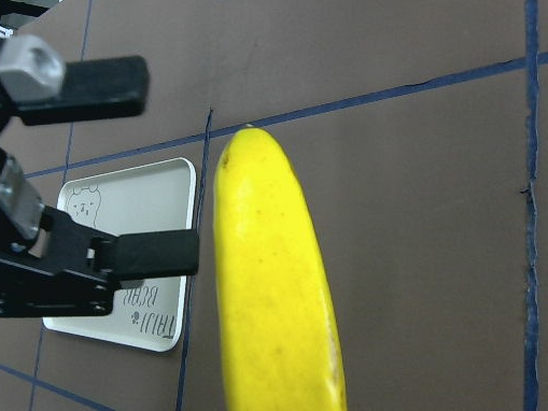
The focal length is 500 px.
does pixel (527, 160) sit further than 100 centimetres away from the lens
No.
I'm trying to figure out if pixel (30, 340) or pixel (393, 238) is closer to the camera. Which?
Pixel (393, 238).
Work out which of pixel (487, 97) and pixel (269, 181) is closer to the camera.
Pixel (269, 181).
